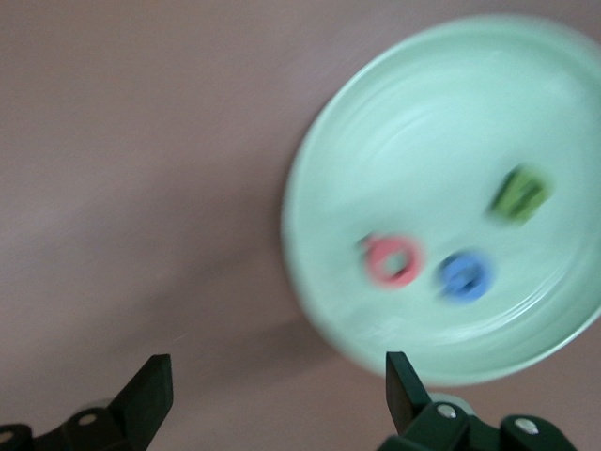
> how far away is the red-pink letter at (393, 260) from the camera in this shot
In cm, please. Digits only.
22.0
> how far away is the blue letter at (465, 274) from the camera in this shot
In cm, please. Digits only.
22.2
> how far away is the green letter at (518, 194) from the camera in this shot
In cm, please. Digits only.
21.3
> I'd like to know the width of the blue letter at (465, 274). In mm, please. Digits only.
34
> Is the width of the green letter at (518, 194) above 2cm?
yep
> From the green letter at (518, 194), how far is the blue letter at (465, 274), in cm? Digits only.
5.6
